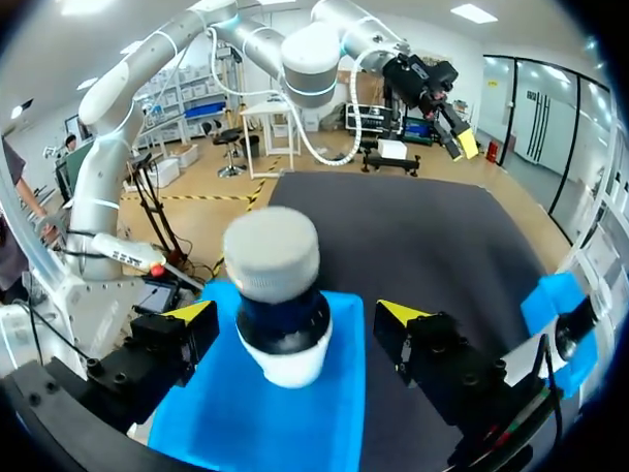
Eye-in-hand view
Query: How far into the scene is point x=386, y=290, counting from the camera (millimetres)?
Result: 304
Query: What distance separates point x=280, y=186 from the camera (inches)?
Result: 20.6
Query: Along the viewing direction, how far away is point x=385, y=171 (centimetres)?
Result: 227.6
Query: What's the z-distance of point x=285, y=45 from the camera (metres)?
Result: 0.247
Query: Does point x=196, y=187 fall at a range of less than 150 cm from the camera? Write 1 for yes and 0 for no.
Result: 0
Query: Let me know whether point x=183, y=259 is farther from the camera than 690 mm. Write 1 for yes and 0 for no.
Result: 1
